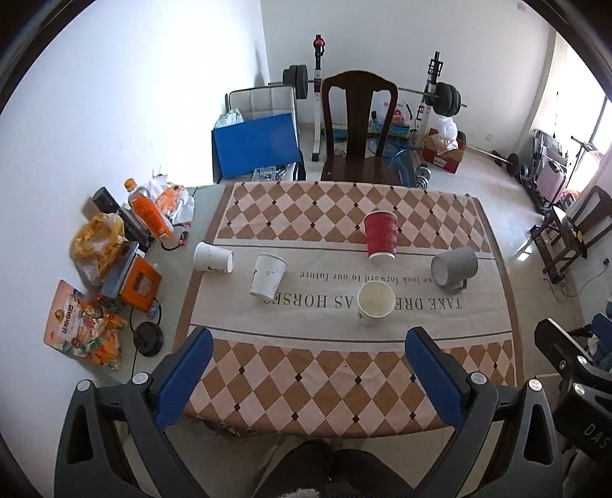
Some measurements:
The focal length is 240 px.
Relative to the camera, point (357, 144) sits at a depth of 125.8 centimetres.
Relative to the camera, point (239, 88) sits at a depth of 125.8 centimetres.
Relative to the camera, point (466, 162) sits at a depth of 200.3 centimetres.
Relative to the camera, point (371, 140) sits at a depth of 185.0 centimetres.
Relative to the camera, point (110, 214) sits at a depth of 43.2 centimetres.
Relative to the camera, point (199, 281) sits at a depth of 56.4 centimetres.
